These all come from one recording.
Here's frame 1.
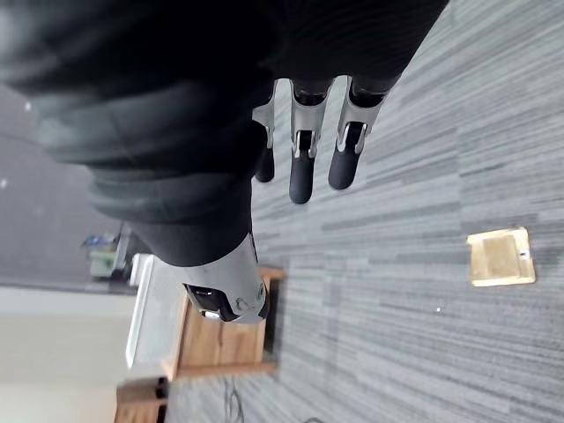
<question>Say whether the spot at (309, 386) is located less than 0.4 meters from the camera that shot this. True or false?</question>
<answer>false</answer>
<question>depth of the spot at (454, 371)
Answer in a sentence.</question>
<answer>Relative to the camera, the spot at (454, 371) sits at a depth of 0.581 meters.</answer>
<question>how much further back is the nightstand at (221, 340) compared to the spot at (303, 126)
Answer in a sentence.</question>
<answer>From the camera, the nightstand at (221, 340) is more distant than the spot at (303, 126) by 0.871 meters.</answer>
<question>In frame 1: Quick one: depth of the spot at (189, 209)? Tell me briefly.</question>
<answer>The camera depth at the spot at (189, 209) is 0.067 meters.</answer>
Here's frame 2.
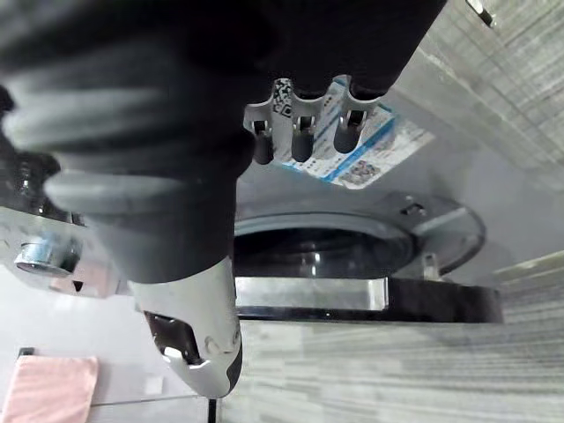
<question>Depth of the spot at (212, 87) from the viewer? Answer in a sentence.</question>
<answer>Seen from the camera, the spot at (212, 87) lies at a depth of 0.040 meters.</answer>
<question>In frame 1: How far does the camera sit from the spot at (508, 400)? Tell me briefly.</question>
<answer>The depth of the spot at (508, 400) is 0.488 meters.</answer>
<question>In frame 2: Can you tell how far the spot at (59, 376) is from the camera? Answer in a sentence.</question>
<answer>From the lens, the spot at (59, 376) is about 1.198 meters away.</answer>
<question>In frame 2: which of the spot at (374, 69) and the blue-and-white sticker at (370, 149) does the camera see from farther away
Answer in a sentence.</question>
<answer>In terms of distance to the camera, between the spot at (374, 69) and the blue-and-white sticker at (370, 149) the larger belongs to the blue-and-white sticker at (370, 149).</answer>
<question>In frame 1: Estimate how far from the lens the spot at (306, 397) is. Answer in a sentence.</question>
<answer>The estimated depth of the spot at (306, 397) from the camera is 0.994 meters.</answer>
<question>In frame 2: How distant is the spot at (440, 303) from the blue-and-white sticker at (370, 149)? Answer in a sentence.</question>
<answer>Taking depth into account, the blue-and-white sticker at (370, 149) and the spot at (440, 303) are 0.129 meters apart.</answer>
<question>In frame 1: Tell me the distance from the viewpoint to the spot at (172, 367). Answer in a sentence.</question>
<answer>Looking through the camera, the spot at (172, 367) is about 0.956 meters away.</answer>
